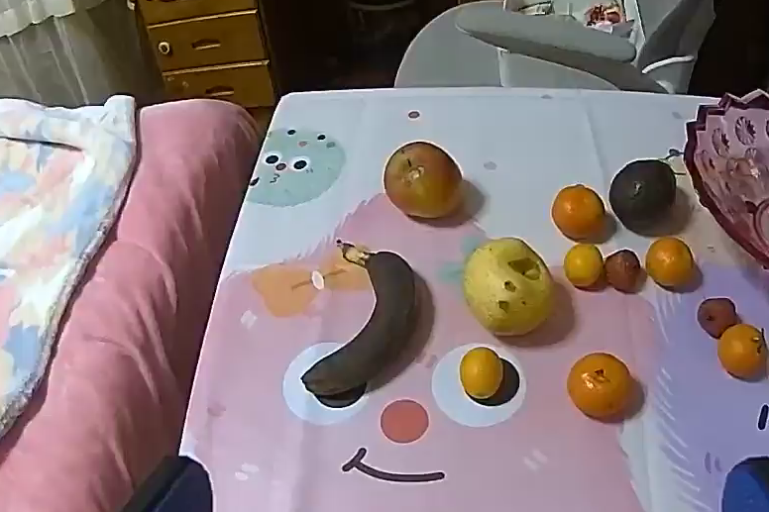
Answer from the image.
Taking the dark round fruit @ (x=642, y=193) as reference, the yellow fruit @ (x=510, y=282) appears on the left side in the photo.
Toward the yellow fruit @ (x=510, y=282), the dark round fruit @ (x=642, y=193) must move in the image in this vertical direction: down.
